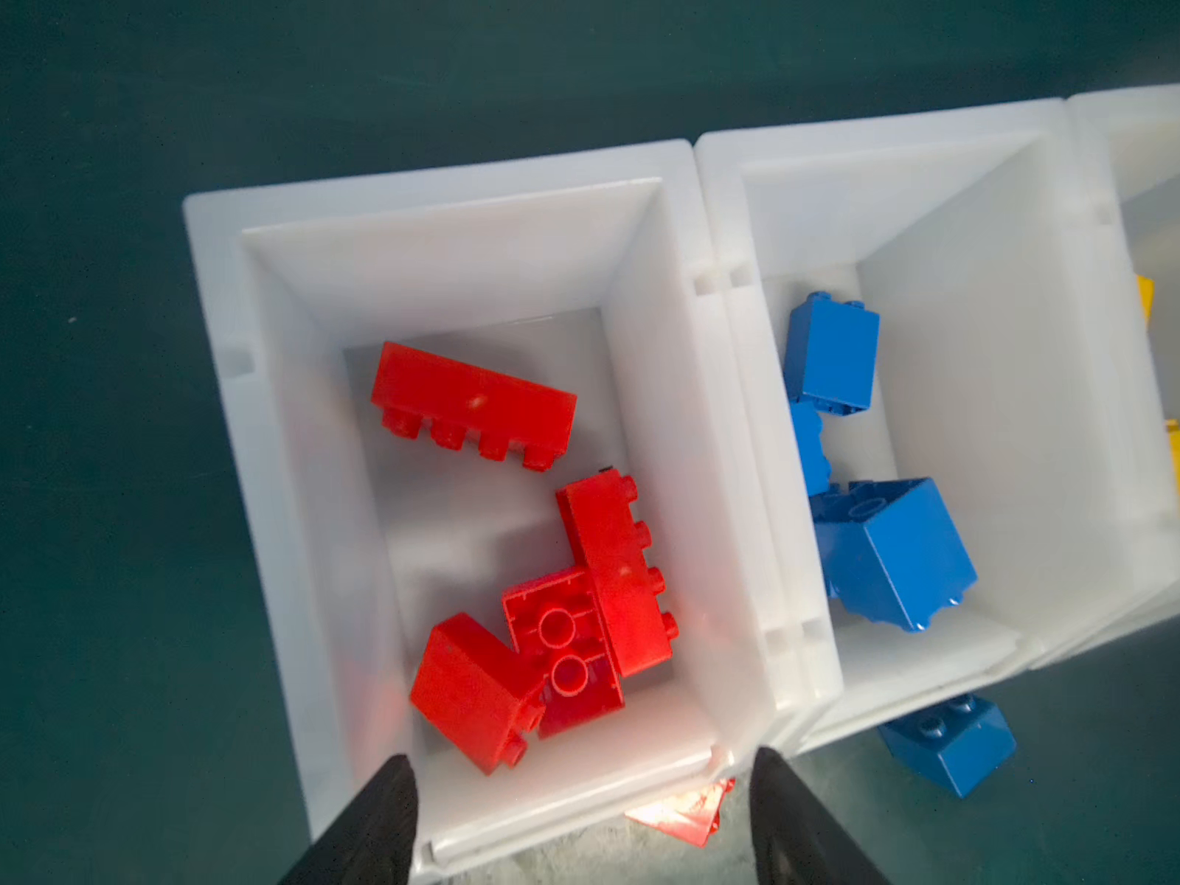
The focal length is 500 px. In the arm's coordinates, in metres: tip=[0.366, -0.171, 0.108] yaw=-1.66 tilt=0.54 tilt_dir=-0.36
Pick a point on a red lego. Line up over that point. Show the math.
Red lego: pixel (518, 416)
Where the gripper would land: (539, 646)
Error right in the picture ≈ -0.008 m
Error up in the picture ≈ 0.074 m
Picture right, in the arm's axes = (cos(yaw), sin(yaw)) = (cos(-1.66), sin(-1.66)) = (-0.089, -0.996)
Picture up, in the arm's axes = (-sin(yaw), cos(yaw)) = (0.996, -0.089)
Move = error right * picture right + error up * picture up = -0.008 * (-0.089, -0.996) + 0.074 * (0.996, -0.089) = (0.074, 0.001) m
New position = tip + move = (0.366, -0.171) + (0.074, 0.001) = (0.440, -0.170) m
Distance to move = sqrt(0.074^2 + 0.001^2) = 0.074 m
Lined up already (within 0.02 m)? 0.074 >= 0.02, so no
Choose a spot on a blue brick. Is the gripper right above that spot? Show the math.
Blue brick: pixel (951, 742)
Where the gripper would land: (539, 646)
Error right in the picture ≈ 0.160 m
Error up in the picture ≈ -0.040 m
Picture right, in the arm's axes = (cos(yaw), sin(yaw)) = (cos(-1.66), sin(-1.66)) = (-0.089, -0.996)
Picture up, in the arm's axes = (-sin(yaw), cos(yaw)) = (0.996, -0.089)
Move = error right * picture right + error up * picture up = 0.160 * (-0.089, -0.996) + (-0.040) * (0.996, -0.089) = (-0.054, -0.156) m
New position = tip + move = (0.366, -0.171) + (-0.054, -0.156) = (0.312, -0.327) m
Distance to move = sqrt((-0.054)^2 + (-0.156)^2) = 0.165 m
Lined up (within 0.02 m)? 0.165 >= 0.02, so no
